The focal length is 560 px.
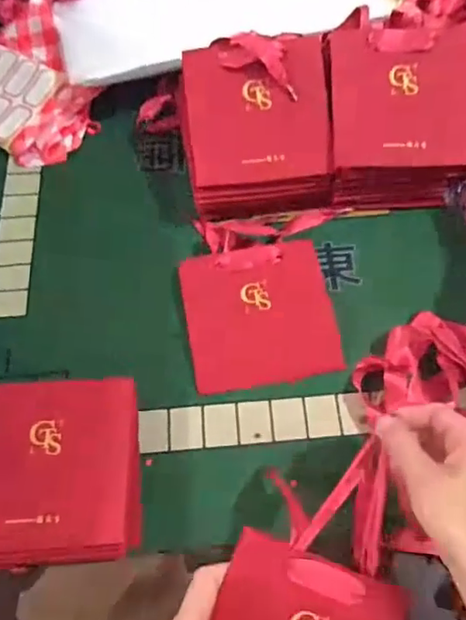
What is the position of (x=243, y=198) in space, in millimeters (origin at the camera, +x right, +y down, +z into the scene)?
(12, -112, 572)

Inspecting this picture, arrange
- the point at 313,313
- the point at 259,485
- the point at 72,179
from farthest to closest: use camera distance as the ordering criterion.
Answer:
the point at 72,179
the point at 313,313
the point at 259,485

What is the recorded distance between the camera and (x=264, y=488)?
1.574 ft

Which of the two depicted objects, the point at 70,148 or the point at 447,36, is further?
the point at 70,148

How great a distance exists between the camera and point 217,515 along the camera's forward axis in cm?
47.3

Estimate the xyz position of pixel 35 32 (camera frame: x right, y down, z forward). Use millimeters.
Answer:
(-235, -331, 695)

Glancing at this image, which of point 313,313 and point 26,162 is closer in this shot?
point 313,313

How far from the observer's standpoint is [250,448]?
0.492m

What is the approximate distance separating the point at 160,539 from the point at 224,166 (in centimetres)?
35.6

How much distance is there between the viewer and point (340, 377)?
0.512 meters

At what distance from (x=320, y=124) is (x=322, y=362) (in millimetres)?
238

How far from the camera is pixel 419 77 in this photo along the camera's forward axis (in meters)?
0.553

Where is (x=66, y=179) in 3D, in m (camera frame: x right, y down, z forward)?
(-0.183, -0.142, 0.632)

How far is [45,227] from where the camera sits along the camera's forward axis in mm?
611

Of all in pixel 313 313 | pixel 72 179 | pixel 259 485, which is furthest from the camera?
pixel 72 179

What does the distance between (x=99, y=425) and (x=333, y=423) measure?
0.667ft

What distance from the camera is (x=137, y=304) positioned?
575 millimetres

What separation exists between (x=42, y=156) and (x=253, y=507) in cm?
44.8

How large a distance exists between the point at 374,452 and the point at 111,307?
30.3 cm

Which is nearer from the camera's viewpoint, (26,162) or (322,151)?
(322,151)

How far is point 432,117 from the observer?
21.60 inches

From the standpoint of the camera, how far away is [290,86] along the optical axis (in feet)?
1.839

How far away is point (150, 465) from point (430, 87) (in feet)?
1.478
